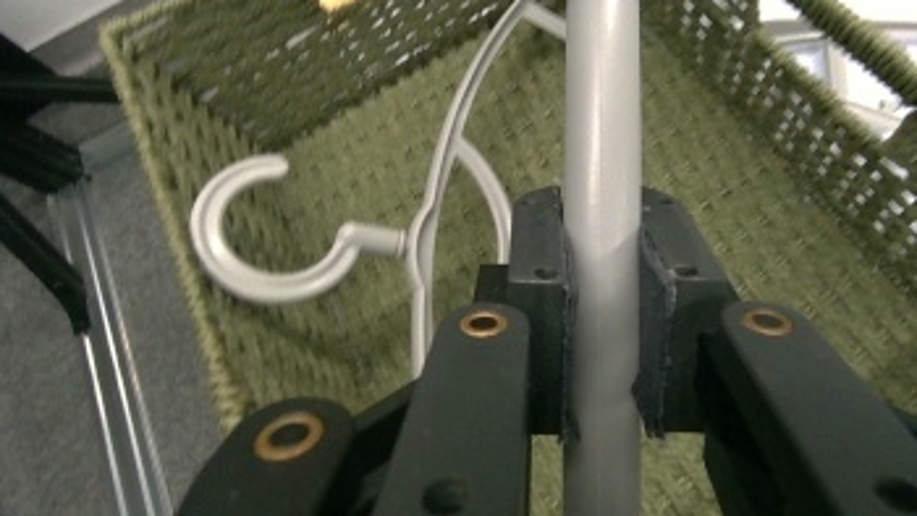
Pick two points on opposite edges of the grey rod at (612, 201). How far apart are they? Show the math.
True size ≈ 1.3 cm
Edge pixels: (564, 201), (640, 201)
Size in pixels = 640 - 564 = 76 px
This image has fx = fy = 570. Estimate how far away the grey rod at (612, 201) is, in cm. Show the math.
Depth = focal length * true size / size in pixels = 570 * 1.3 / 76 = 9.8 cm
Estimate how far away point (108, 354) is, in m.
1.000
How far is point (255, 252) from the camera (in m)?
0.259
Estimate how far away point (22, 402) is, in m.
0.986
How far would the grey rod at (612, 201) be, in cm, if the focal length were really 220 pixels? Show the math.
Depth = focal length * true size / size in pixels = 220 * 1.3 / 76 = 3.8 cm
